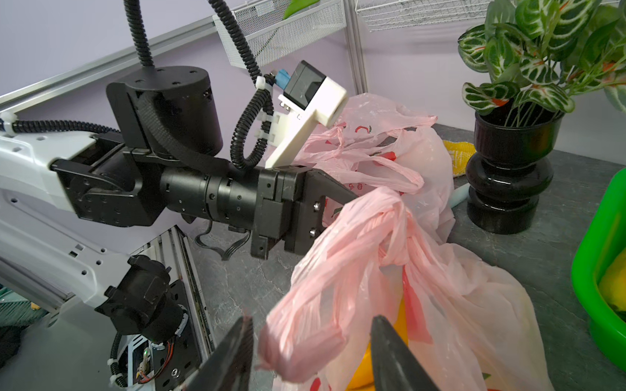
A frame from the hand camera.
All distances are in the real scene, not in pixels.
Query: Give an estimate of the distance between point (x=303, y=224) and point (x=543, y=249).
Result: About 39.1 cm apart.
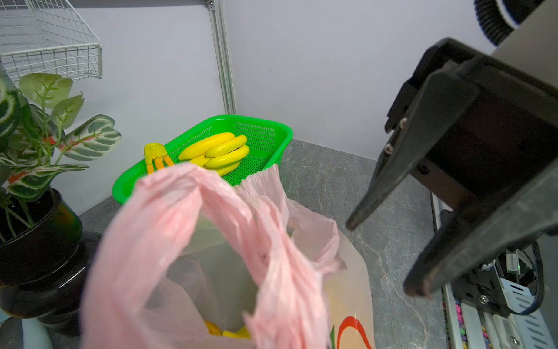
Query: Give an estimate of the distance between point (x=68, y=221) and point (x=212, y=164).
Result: About 28.0 cm apart.
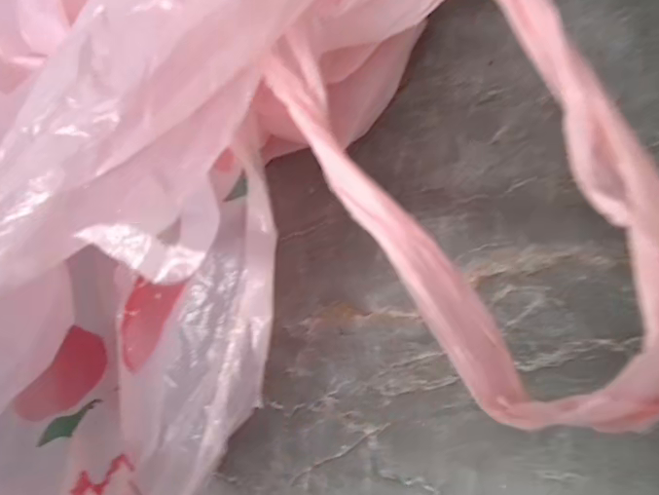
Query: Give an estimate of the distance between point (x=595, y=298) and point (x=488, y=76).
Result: About 10.7 cm apart.
